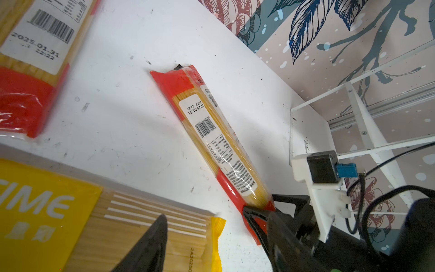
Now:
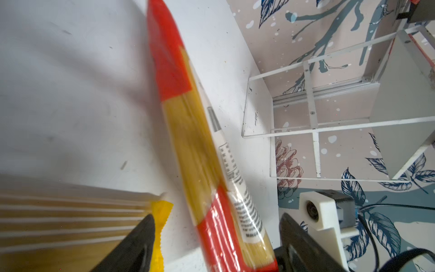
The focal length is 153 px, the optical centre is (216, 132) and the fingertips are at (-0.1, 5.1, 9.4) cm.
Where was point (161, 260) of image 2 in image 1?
[219, 262]
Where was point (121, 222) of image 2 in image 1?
[192, 224]
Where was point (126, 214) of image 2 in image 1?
[194, 220]
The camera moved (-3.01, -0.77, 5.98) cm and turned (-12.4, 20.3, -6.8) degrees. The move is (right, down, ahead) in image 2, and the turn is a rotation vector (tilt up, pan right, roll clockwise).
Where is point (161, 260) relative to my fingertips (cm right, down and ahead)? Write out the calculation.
Same point in image 1: (219, 262)
Lens distortion: small
Corrected for the turn = (219, 262) rotated by (12.4, -20.3, 6.8) degrees = (154, 216)
Disparity in y = 216 − 260 = -44 px
Pixels from centre = 216 − 132 = 84 px
Depth = (focal length × move down − pixels from centre × move ahead) ÷ disparity = (153 × (-0.77) − 84 × 5.98) ÷ (-44) = (-117.81 − 502.32) ÷ (-44) = -620.13 ÷ (-44) = 14.1 cm
Right of the camera ≈ -5.1 cm
Down from the camera ≈ 11.0 cm
Offset = (right, down, depth) − fingertips = (-5.1, 11.0, 14.1) − (-0.1, 5.1, 9.4) = (-5.0, 5.9, 4.7) cm
Is that point where the fingertips would close? no
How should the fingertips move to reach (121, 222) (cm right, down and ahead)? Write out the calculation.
Same point in image 1: (192, 224)
Lens distortion: small
Corrected for the turn = (192, 224) rotated by (12.4, -20.3, 6.8) degrees = (127, 186)
Disparity in y = 186 − 222 = -36 px
Pixels from centre = 186 − 132 = 54 px
Depth = (focal length × move down − pixels from centre × move ahead) ÷ disparity = (153 × (-0.77) − 54 × 5.98) ÷ (-36) = (-117.81 − 322.92) ÷ (-36) = -440.73 ÷ (-36) = 12.2 cm
Right of the camera ≈ -7.6 cm
Down from the camera ≈ 6.7 cm
Offset = (right, down, depth) − fingertips = (-7.6, 6.7, 12.2) − (-0.1, 5.1, 9.4) = (-7.5, 1.6, 2.8) cm
Is that point where the fingertips would close? no
